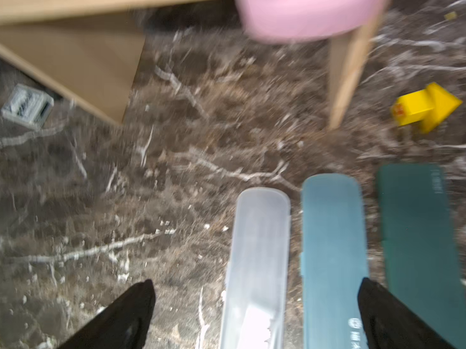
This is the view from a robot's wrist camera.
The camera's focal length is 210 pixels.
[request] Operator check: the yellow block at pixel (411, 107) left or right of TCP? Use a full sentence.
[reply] Aligning the TCP with the yellow block at pixel (411, 107) requires a shift to the right.
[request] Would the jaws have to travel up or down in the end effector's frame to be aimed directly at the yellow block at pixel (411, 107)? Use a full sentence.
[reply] In the gripper frame, the vertical direction toward the yellow block at pixel (411, 107) is up.
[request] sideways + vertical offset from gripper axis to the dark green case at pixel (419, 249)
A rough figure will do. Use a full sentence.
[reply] The alignment correction needed for the dark green case at pixel (419, 249) in gripper coordinates is 19 cm to the right and 10 cm down.
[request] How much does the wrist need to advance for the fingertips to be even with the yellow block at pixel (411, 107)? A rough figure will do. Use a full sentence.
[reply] Ignoring sideways offset, the yellow block at pixel (411, 107) is ahead of the fingertips along the approach axis by 22 cm.
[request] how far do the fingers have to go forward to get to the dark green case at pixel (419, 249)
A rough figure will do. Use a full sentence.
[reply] Along where the gripper points, the separation between its tips and the dark green case at pixel (419, 249) is 12 cm.
